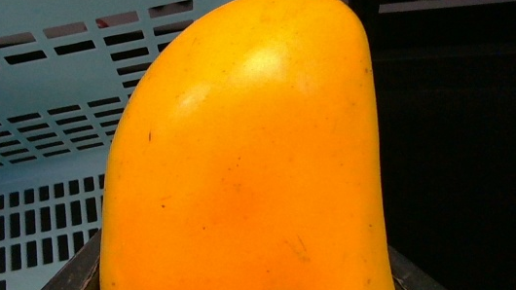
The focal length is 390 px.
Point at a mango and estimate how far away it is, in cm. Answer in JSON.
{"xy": [246, 269], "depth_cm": 6.2}
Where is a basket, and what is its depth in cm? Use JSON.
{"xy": [23, 52], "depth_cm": 22.4}
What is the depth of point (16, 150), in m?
0.324
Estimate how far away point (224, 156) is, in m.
0.063
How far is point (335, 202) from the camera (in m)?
0.065
